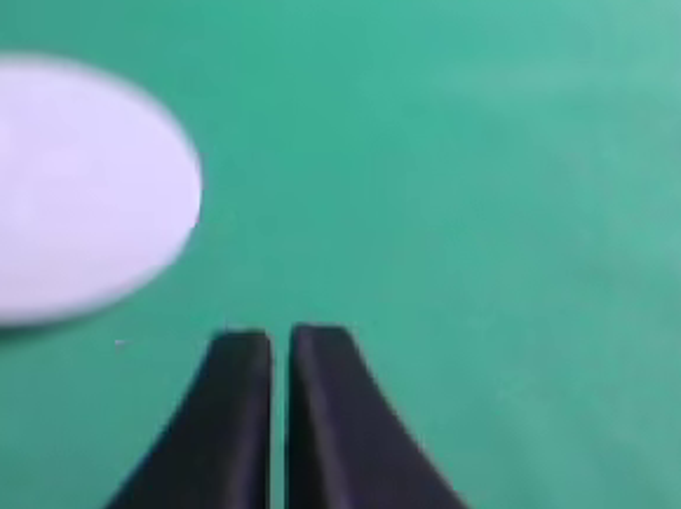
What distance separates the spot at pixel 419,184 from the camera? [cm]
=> 38.0 cm
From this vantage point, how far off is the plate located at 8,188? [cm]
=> 35.3 cm
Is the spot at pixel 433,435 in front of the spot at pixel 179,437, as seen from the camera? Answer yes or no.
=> no
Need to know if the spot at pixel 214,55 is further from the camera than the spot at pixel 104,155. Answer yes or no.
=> yes
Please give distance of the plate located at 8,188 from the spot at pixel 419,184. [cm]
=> 13.1 cm
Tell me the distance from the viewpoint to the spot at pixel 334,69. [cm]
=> 42.5 cm
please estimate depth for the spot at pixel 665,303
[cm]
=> 34.7 cm
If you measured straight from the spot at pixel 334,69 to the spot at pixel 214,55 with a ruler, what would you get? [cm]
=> 4.6 cm
